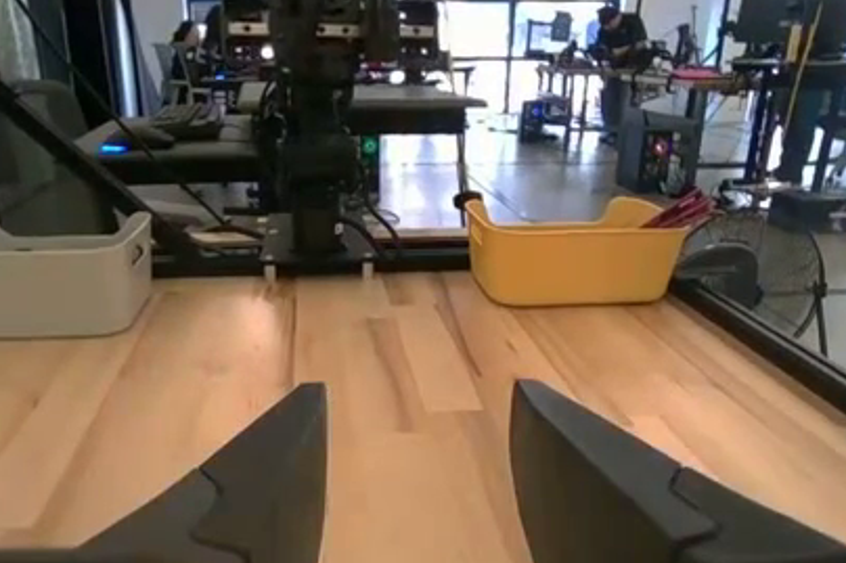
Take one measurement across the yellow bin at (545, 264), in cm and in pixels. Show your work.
Real size ≈ 19.3 cm
Opposite edges: (472, 253), (680, 250)
Size in the image = √((680 - 472)² + (253 - 250)²) = 208 px
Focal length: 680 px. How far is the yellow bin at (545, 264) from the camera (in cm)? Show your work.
Distance = focal length · real size / size in the image = 680 · 19.3 / 208 = 63.1 cm
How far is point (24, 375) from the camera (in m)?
0.52
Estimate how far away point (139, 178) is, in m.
1.18
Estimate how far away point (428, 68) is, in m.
0.58
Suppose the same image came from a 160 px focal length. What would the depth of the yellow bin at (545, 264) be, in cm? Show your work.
Distance = focal length · real size / size in the image = 160 · 19.3 / 208 = 14.8 cm
